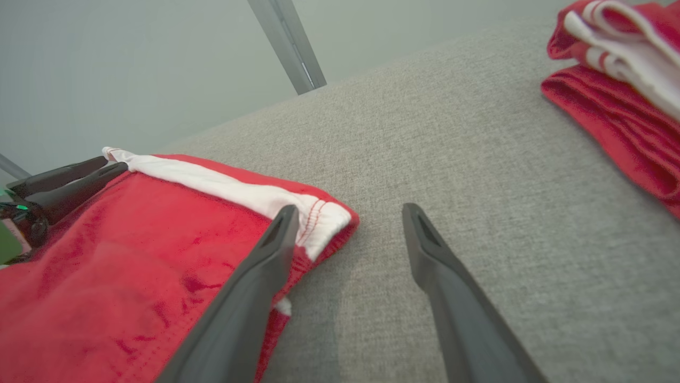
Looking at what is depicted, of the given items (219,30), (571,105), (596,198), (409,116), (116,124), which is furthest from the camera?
(116,124)

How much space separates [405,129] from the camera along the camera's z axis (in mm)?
160

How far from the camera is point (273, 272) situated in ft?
0.262

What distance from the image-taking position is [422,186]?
4.95 inches

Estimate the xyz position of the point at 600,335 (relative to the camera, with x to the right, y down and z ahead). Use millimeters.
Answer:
(73, 40, 70)

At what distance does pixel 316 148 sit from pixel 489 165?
0.346 feet

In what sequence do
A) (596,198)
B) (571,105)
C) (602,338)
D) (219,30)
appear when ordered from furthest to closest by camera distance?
1. (219,30)
2. (571,105)
3. (596,198)
4. (602,338)

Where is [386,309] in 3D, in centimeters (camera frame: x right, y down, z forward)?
(1.7, 4.3, 9.5)

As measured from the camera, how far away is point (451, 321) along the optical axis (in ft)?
0.214

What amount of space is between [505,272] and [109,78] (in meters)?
0.819

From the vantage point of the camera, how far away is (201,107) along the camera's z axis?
0.633 metres

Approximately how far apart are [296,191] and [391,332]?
77mm

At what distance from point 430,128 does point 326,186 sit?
0.226 feet

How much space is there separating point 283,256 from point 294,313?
0.037 meters

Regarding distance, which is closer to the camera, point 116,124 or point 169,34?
point 169,34

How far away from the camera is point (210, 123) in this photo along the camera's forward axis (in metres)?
0.661

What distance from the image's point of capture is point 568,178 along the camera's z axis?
0.103 meters

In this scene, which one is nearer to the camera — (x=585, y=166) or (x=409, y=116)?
(x=585, y=166)

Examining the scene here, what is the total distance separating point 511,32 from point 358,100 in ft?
0.444

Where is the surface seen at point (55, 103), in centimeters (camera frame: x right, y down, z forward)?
(-72.2, -22.4, 63.3)

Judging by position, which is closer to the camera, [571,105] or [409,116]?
[571,105]

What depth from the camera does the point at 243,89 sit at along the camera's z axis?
0.596 metres

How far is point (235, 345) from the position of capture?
0.196 feet
